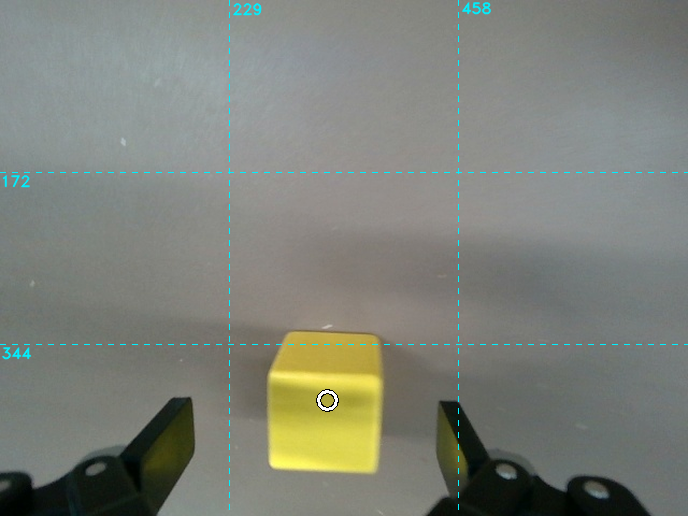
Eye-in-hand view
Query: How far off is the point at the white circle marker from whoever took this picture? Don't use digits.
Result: Eighteen centimetres.
